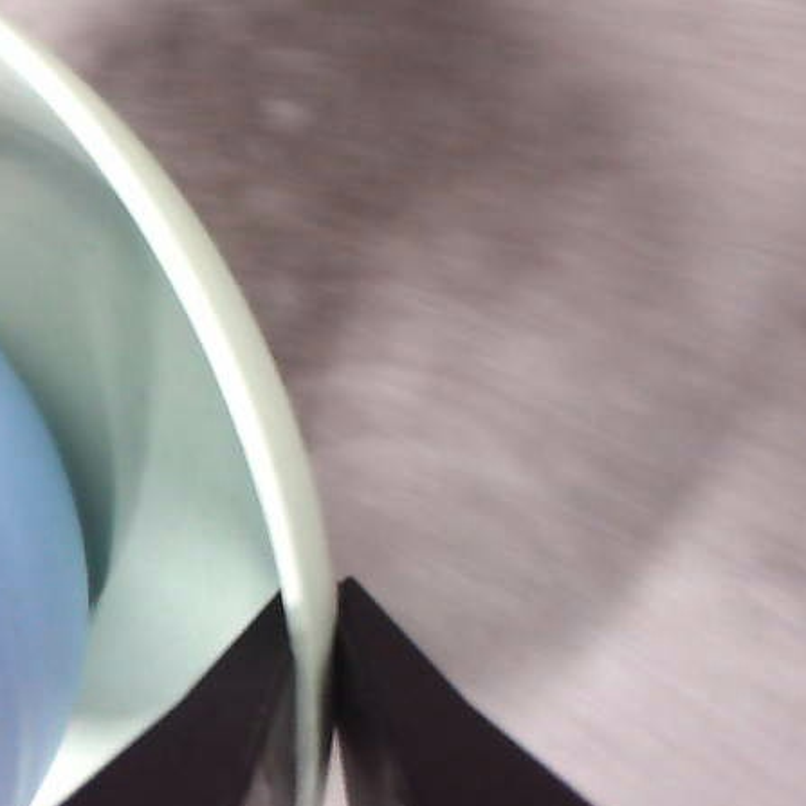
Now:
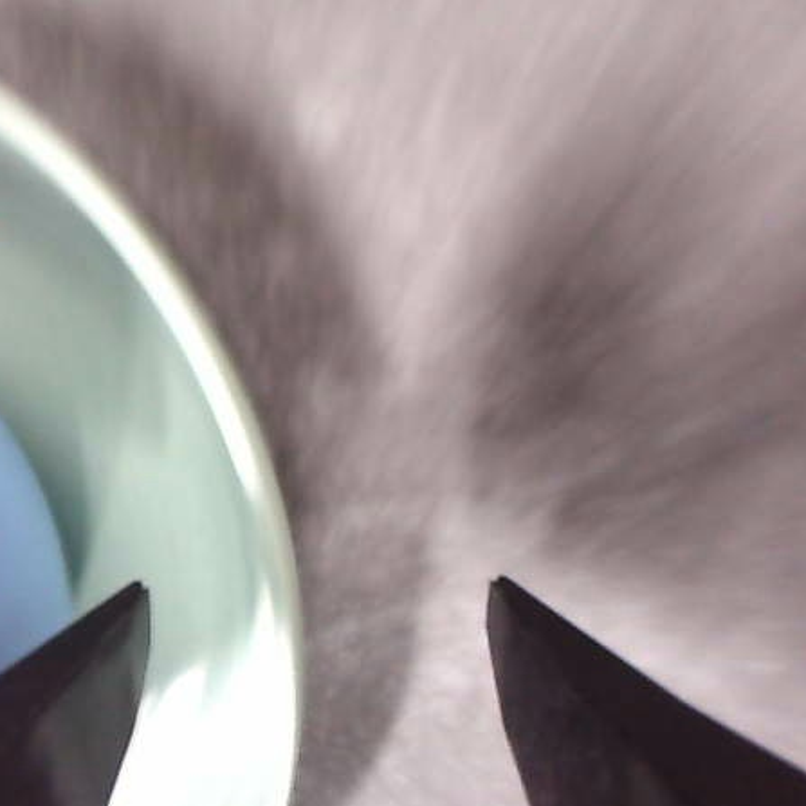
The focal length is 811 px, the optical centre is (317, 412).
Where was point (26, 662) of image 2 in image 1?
on the gripper
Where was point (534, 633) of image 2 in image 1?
on the gripper
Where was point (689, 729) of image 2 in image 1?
on the gripper
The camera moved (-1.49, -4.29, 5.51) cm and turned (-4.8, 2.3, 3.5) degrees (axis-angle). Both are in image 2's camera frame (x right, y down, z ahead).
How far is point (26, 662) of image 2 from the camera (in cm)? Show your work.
Same point in image 1: it moves with the camera, so can't triangulate
Estimated depth ≈ 9.6 cm
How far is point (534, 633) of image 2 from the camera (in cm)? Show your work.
Same point in image 1: it moves with the camera, so can't triangulate
Estimated depth ≈ 10.2 cm
